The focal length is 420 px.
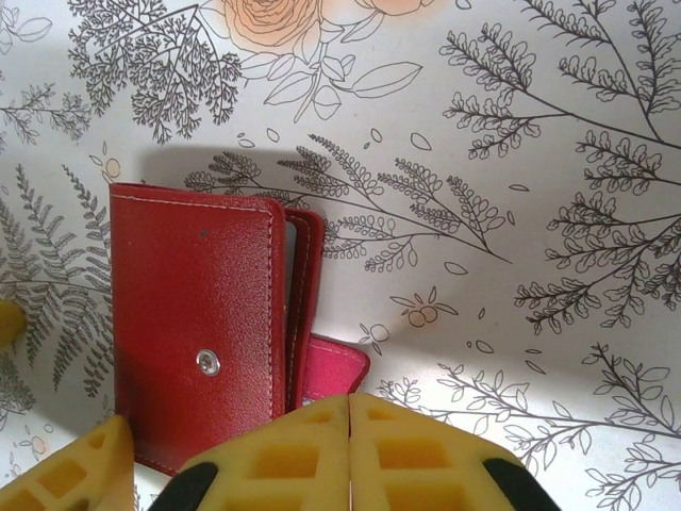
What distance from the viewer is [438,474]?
0.060 meters

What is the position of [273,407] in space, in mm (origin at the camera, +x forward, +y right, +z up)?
(122, -20, -45)

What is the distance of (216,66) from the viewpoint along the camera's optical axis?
0.453ft

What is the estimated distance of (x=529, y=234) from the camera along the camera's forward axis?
4.31 inches

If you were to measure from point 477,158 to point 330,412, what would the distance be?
0.248 feet

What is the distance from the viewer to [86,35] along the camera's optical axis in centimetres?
15.7

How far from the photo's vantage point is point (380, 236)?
0.124 m

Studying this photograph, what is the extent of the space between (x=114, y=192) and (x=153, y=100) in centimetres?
3.9

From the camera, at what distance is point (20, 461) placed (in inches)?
8.10

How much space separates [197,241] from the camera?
12.1 centimetres

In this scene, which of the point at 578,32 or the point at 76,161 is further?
the point at 76,161

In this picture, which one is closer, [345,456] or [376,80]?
[345,456]

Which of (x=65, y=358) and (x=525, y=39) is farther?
(x=65, y=358)

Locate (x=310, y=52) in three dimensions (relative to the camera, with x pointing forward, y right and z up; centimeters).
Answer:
(12.6, -1.0, 6.1)

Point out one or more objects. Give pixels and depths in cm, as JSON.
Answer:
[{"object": "holder", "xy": [197, 309], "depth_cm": 12.5}]

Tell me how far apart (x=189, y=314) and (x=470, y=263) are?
0.278 feet

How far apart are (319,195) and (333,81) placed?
34mm

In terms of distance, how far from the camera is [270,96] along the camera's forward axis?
0.132m
